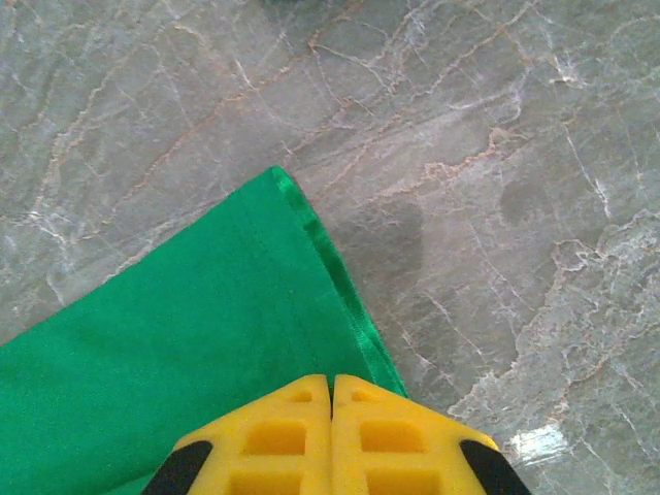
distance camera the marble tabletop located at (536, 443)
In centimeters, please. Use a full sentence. Seen from the camera, the marble tabletop located at (536, 443) lies at a depth of 13.1 centimeters.
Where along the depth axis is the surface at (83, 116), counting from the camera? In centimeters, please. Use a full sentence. Measured from the camera, the surface at (83, 116) is 14.5 centimeters away.
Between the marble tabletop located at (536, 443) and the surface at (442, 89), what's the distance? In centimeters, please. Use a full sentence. As the crow flies, the marble tabletop located at (536, 443) to the surface at (442, 89) is 12.0 centimeters.
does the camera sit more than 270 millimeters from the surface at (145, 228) nope
